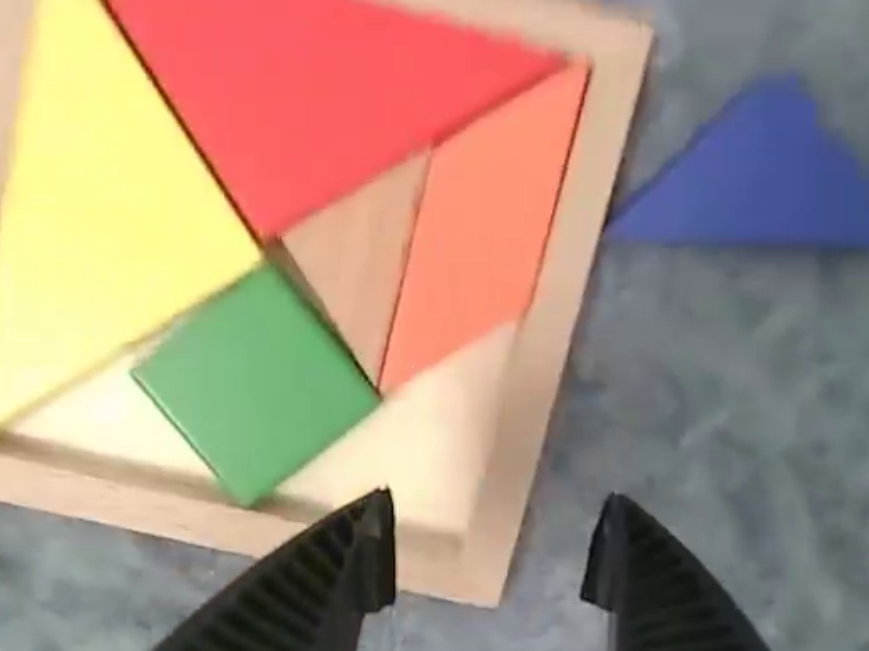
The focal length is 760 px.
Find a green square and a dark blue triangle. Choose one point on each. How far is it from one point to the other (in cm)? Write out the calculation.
Green square: at (255, 387), depth ≈ 15.3 cm
Dark blue triangle: at (759, 179), depth ≈ 14.9 cm
Offset across the image ≈ 10.7 cm
Depth offset = 15.3 - 14.9 = 0.4 cm
Straight-line distance = sqrt(offset across the image^2 + depth offset^2) = sqrt(10.7^2 + 0.4^2) = 10.7 cm
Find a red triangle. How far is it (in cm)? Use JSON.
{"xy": [305, 86], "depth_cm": 14.5}
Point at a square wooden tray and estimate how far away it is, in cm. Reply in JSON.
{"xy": [571, 226], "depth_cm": 15.0}
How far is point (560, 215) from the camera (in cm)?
14.9
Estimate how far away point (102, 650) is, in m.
0.165
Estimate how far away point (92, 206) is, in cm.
14.6
